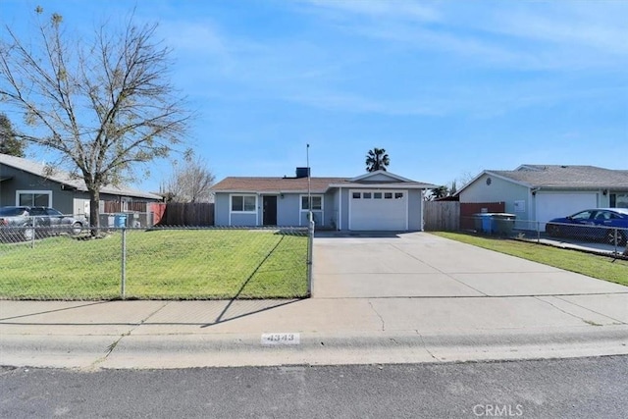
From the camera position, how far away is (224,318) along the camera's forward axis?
539 cm

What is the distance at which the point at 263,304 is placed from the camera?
6078mm

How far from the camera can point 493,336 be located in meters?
4.87

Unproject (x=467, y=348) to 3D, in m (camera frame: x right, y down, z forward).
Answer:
(1.89, 1.71, 4.61)

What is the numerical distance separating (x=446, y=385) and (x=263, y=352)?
2.05 metres

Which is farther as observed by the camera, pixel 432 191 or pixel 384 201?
pixel 432 191

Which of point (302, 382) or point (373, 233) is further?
point (373, 233)

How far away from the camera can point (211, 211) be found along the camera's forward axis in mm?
28125

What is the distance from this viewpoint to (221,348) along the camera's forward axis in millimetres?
4508

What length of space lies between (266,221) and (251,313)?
2132cm

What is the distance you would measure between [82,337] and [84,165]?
50.0 feet

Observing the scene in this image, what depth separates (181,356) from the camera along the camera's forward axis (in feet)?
14.3

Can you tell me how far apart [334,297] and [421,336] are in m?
2.05

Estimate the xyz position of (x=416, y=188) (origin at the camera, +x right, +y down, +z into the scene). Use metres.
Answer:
(5.93, -1.19, 21.70)

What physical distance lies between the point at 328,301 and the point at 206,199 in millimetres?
45350

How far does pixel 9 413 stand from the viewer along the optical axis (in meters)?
3.18

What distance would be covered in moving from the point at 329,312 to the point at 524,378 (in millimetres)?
2698

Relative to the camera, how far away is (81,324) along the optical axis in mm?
5164

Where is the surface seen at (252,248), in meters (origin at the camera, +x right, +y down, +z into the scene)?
(-2.01, 1.29, 12.30)

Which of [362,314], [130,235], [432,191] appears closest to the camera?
[362,314]

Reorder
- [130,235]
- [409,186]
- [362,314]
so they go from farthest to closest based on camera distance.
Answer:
[409,186]
[130,235]
[362,314]

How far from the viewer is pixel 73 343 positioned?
180 inches

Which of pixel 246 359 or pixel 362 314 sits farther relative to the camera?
pixel 362 314
